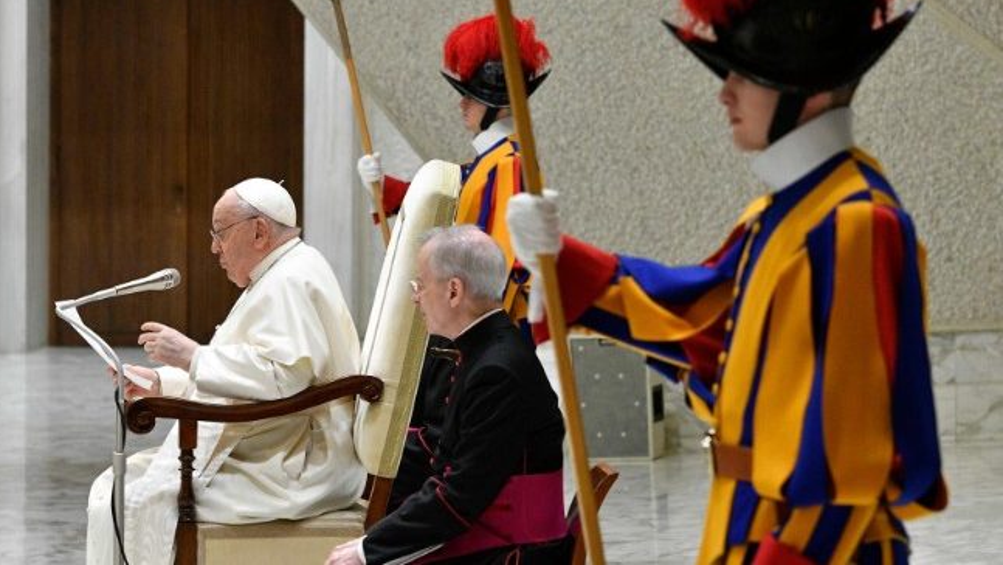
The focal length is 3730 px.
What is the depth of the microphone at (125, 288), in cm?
732.0
